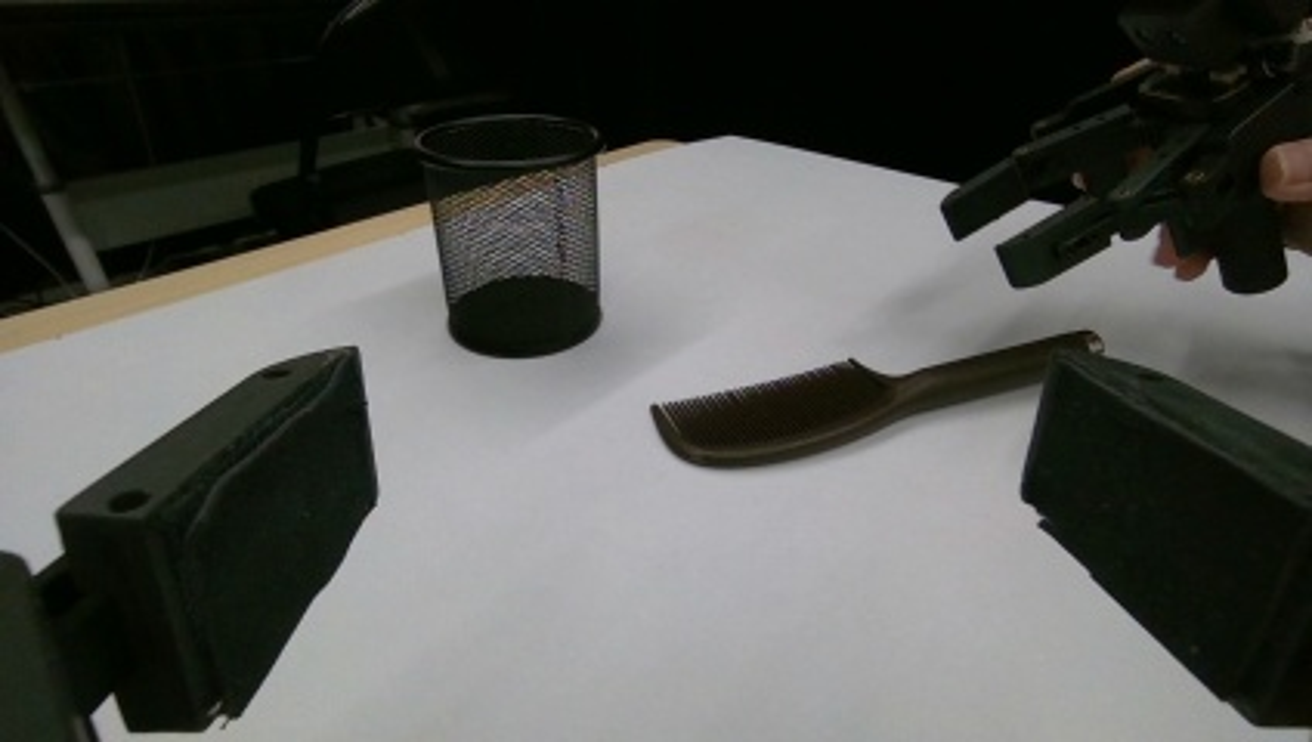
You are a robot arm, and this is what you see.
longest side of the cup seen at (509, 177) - 12.6 centimeters
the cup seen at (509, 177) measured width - 7.4 centimeters
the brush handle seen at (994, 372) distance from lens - 31.2 centimeters
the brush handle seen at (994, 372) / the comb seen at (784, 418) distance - 10.6 centimeters
